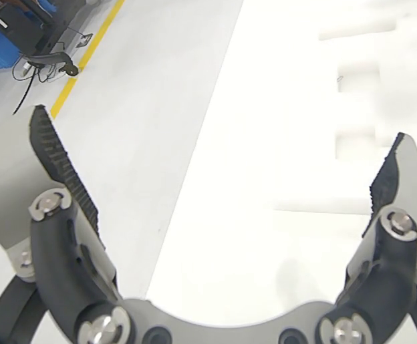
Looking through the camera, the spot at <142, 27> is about 1.92 m away.
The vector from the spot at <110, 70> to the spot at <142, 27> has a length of 0.35 m.
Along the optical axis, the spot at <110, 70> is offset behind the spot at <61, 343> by 0.68 m.
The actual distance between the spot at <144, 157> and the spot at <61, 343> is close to 0.71 m.
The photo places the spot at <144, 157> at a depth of 1.39 m.
